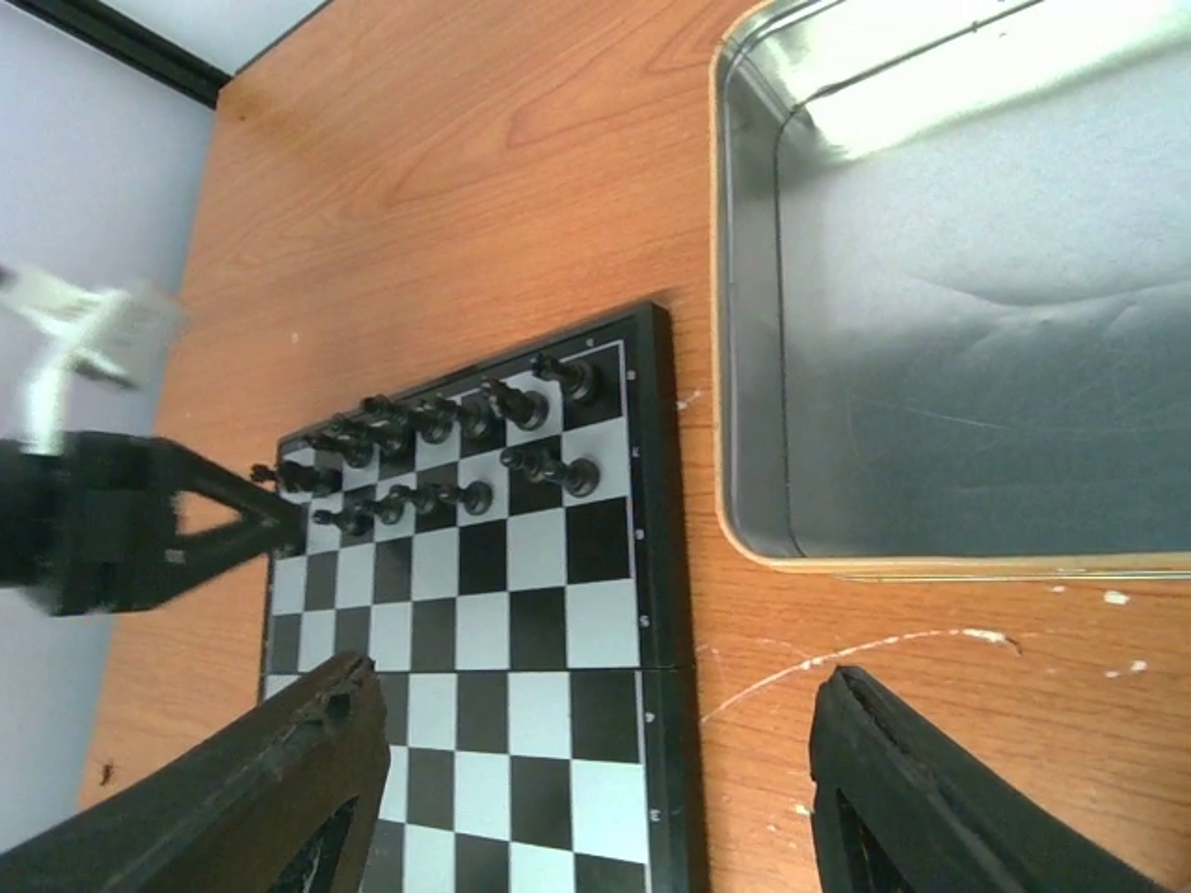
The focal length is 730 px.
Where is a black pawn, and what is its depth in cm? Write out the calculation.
Position in the image: (577, 376)
Opposite edges: (538, 354), (596, 392)
Size in the image = √((596 - 538)² + (392 - 354)²) = 69 px
Physical size ≈ 2.9 cm
Depth = focal length · physical size / size in the image = 730 · 2.9 / 69 = 30.7 cm
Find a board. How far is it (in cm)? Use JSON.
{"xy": [523, 627], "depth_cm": 29.8}
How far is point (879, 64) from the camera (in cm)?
25.3
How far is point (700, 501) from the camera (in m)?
0.278
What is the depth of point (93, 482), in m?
0.259
